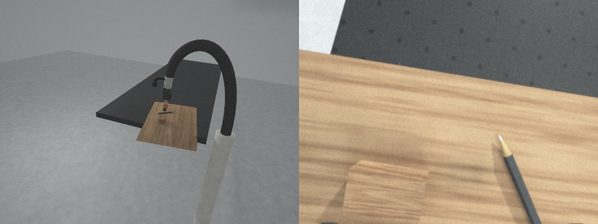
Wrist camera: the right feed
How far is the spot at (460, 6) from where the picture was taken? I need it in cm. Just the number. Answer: 18
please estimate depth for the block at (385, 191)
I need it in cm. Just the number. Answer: 15
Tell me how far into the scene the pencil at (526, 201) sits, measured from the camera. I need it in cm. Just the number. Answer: 17
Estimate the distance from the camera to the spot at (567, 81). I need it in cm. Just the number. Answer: 18
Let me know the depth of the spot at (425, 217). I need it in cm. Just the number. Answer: 18
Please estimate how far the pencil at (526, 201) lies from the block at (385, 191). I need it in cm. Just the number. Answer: 10
